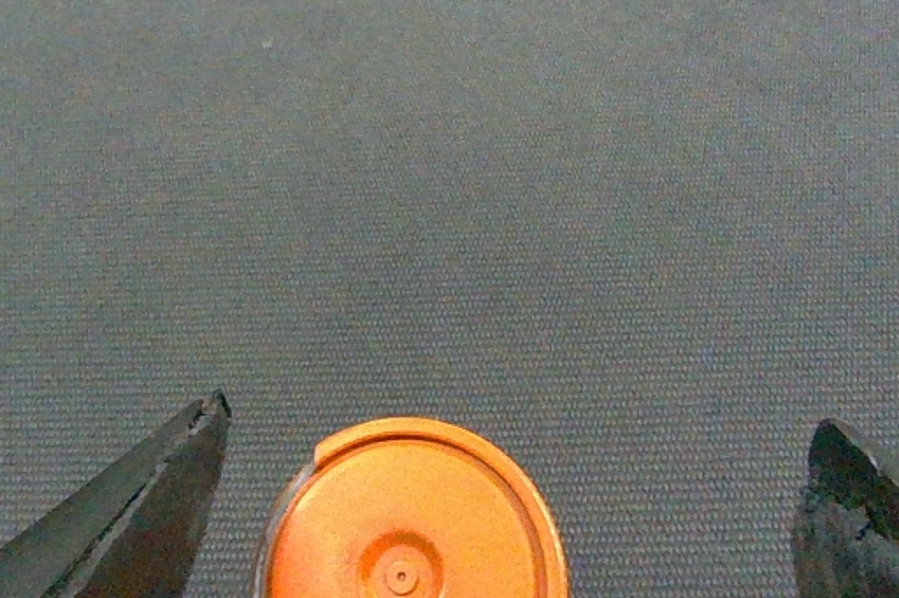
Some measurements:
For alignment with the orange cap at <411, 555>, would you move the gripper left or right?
Left
